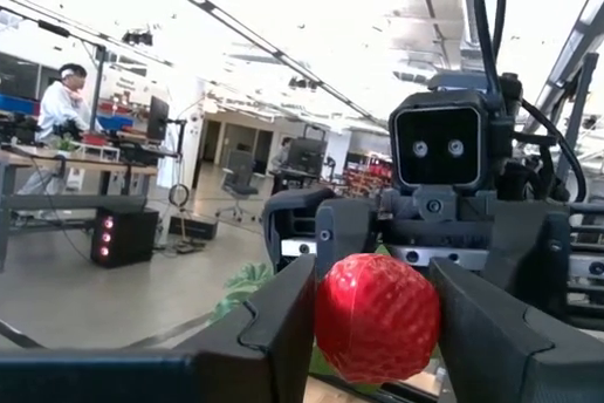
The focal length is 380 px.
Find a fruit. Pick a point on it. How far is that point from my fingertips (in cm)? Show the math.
Where the fingertips would meet: at (373, 280), depth ≈ 11.0 cm
Fruit: at (378, 300), depth ≈ 8.9 cm
Ahead = object depth − fingertip depth = 8.9 − 11.0 = -2.1 cm
Right of the fingertips ≈ -0.1 cm
Down from the fingertips ≈ 0.1 cm
Straight-line distance = √(ahead² + right² + down²) = √((-2.1)² + (-0.1)² + 0.1²) = 2.1 cm
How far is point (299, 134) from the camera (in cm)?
560.7
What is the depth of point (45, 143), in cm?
328.0
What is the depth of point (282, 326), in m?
0.067
